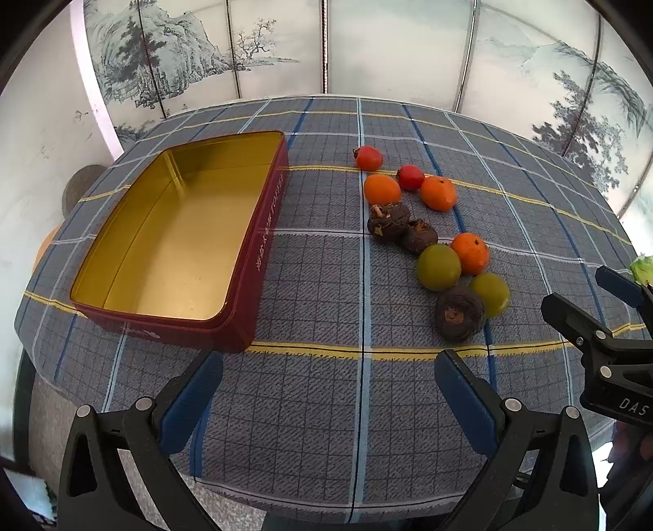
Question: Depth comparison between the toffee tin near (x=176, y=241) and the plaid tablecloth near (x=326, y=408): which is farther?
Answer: The toffee tin, it's more distant.

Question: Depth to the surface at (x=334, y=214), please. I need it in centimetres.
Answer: I'd estimate 24.2 cm.

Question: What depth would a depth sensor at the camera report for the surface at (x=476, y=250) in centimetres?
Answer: The surface at (x=476, y=250) sits about 18.3 cm away.

